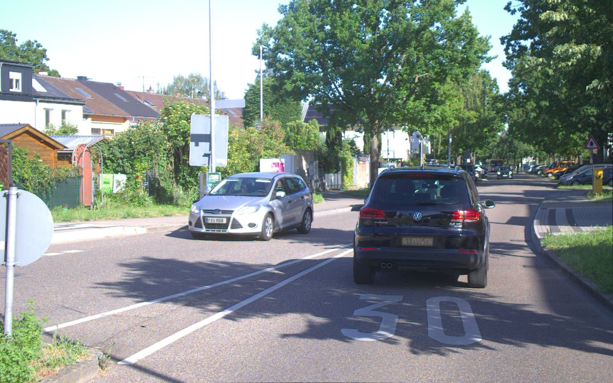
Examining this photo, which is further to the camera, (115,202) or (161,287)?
(115,202)

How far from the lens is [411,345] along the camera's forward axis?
979 centimetres

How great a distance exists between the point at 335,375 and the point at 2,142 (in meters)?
22.7

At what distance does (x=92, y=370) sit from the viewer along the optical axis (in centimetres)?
764

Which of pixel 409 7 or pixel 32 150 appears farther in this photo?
pixel 409 7

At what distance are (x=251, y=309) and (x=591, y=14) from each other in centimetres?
831

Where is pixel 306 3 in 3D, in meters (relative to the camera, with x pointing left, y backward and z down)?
(-0.09, -60.94, -10.18)

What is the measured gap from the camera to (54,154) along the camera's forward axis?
30378 mm

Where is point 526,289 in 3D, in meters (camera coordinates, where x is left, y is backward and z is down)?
(-3.01, -14.86, 1.37)

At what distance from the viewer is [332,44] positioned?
5754 centimetres

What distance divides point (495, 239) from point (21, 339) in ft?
24.0

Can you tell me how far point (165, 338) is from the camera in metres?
9.88

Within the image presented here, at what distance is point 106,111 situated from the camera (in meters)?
78.3

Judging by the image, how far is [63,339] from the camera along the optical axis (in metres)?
7.93

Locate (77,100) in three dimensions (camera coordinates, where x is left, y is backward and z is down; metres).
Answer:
(14.57, -70.29, -5.55)

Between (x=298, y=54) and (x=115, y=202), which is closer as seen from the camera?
(x=115, y=202)

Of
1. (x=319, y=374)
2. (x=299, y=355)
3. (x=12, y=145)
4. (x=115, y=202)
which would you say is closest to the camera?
(x=319, y=374)

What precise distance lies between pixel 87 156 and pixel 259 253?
16.5m

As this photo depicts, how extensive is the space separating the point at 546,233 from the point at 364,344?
1775 centimetres

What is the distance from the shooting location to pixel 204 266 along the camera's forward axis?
17.1 m

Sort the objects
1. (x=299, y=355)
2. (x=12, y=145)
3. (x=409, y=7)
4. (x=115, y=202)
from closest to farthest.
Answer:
(x=299, y=355) → (x=12, y=145) → (x=115, y=202) → (x=409, y=7)

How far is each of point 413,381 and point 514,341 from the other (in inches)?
94.3

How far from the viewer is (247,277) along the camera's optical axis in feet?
51.1
